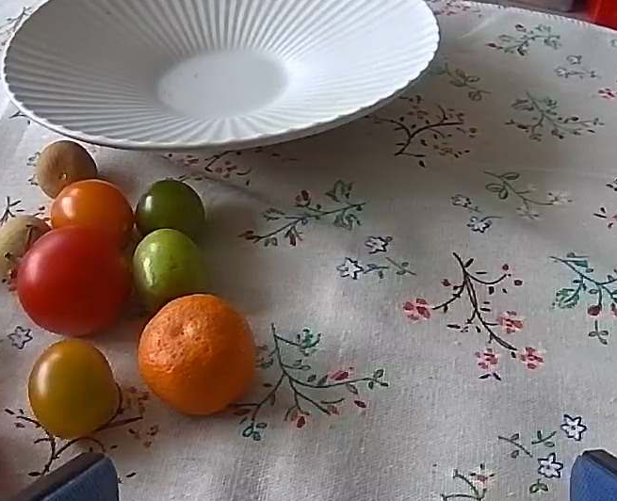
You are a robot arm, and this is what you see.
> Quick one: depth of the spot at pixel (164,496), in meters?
0.199 meters
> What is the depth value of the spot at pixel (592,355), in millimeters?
242 millimeters
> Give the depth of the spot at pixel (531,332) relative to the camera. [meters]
0.249 meters
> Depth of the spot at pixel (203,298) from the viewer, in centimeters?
21.8 centimeters
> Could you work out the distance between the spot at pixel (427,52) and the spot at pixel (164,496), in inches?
8.6 inches
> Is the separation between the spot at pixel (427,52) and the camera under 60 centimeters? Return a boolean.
true
